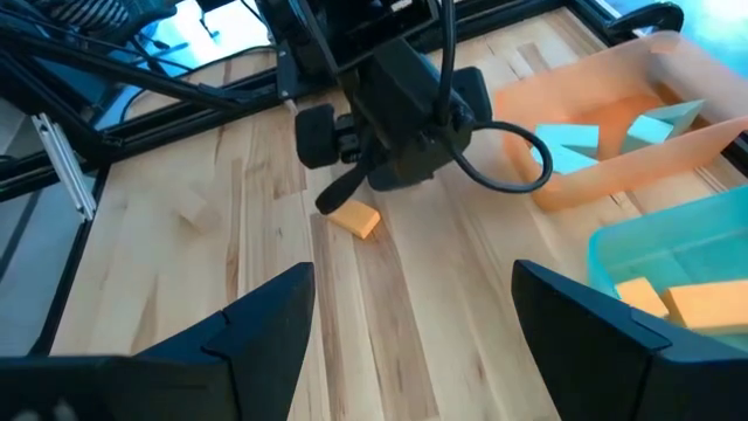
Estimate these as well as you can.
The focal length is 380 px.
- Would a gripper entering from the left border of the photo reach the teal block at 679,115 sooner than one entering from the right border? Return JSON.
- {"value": "no"}
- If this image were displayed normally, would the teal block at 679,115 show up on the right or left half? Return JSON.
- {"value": "right"}
